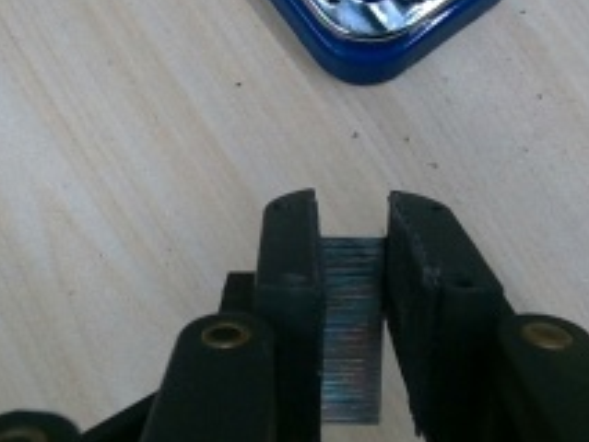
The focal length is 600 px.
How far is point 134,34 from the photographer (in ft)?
0.488

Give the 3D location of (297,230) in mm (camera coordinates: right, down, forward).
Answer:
(0, 1, 90)

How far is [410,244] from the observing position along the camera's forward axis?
3.43 inches

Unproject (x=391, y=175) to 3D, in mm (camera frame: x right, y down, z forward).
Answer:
(24, -11, 146)

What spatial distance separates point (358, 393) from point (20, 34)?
11.8cm

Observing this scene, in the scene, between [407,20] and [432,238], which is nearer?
[432,238]

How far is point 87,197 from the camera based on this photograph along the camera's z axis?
0.146m

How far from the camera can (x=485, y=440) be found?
0.077 meters

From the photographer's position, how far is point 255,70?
148 mm

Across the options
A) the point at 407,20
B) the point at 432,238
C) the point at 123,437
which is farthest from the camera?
the point at 407,20

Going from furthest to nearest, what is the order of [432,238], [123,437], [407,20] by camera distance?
[407,20], [432,238], [123,437]

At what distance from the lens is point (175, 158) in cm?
14.7

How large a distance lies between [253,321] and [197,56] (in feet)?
0.305

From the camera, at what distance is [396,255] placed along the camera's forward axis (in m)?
0.095

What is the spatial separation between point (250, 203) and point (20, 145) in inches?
2.29

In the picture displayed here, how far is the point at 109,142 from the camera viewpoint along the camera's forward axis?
147 millimetres

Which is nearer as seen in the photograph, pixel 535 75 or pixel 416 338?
pixel 416 338

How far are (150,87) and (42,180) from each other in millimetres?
35

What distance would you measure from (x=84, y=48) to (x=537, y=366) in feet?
0.421

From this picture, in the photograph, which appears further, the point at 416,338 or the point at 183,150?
the point at 183,150

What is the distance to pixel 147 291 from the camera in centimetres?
14.5

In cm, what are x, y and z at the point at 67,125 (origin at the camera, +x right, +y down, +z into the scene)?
(-5.6, -2.3, 14.7)

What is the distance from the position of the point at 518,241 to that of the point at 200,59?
0.090m
